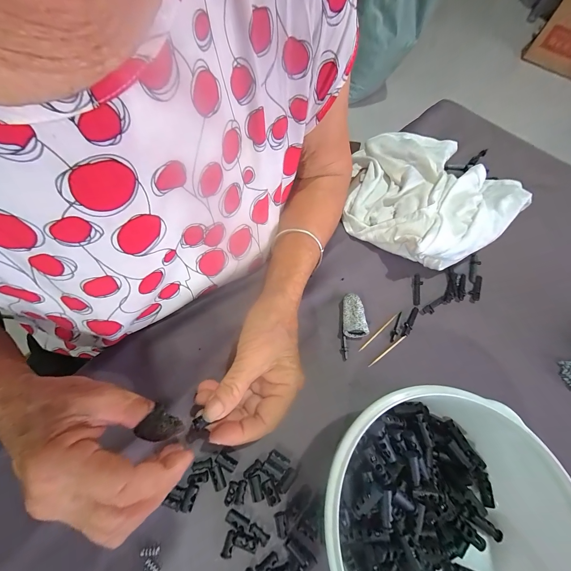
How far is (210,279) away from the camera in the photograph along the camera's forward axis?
266mm

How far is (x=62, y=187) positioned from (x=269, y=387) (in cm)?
19.2

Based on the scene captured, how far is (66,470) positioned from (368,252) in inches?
12.66

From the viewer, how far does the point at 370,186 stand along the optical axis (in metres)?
0.346

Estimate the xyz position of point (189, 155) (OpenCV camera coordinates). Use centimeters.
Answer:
(-6.2, -8.3, 17.3)

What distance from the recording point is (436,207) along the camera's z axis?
0.306 metres

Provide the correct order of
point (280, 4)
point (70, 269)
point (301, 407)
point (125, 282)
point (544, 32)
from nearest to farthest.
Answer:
point (280, 4) → point (70, 269) → point (125, 282) → point (301, 407) → point (544, 32)

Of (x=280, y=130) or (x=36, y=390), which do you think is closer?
(x=36, y=390)

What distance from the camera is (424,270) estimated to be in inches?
12.45

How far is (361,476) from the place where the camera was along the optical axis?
192mm

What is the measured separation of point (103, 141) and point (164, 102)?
0.038 meters

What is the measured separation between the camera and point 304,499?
227mm

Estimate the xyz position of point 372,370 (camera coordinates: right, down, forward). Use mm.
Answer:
(89, 87, 276)

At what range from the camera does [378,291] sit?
12.29 inches

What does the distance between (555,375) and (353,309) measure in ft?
0.698

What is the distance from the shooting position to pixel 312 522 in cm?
22.0

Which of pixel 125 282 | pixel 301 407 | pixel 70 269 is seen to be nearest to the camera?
pixel 70 269

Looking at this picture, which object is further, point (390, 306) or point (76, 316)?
point (390, 306)

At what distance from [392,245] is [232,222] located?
0.625 feet

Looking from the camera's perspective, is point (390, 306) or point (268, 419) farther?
point (390, 306)

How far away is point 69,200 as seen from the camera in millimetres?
150

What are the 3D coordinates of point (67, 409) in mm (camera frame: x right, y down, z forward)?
(-133, 76, 165)

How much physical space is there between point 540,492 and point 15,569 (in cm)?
39.2
